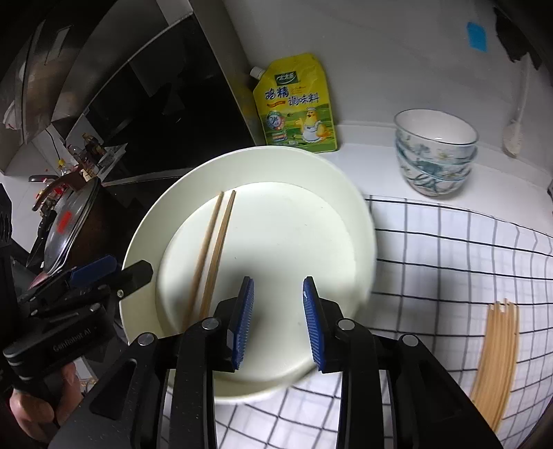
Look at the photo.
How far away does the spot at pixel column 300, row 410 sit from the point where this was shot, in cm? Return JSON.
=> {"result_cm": 15.8}
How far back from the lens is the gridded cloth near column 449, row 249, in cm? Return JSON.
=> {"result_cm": 19.5}
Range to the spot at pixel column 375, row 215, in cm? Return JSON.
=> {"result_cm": 24.3}
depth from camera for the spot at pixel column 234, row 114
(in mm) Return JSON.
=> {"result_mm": 282}
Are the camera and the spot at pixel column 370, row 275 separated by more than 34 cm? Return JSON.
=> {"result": false}
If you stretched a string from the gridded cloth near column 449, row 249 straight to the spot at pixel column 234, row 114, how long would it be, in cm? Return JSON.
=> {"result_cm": 35.2}
